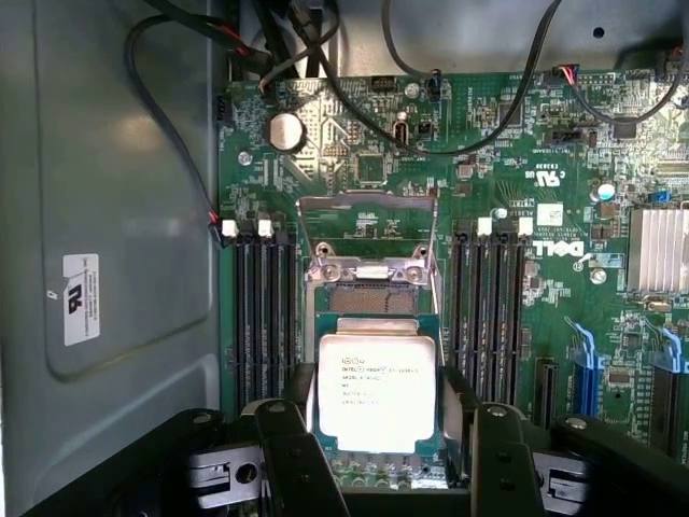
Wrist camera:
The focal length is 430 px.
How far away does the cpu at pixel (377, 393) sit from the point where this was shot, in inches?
5.5 inches
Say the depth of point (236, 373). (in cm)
25.2 centimetres
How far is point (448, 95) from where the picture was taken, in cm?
22.9 centimetres
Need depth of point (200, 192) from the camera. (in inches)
9.1 inches
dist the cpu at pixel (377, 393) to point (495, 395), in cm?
12.4 centimetres
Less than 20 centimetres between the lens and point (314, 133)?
nope
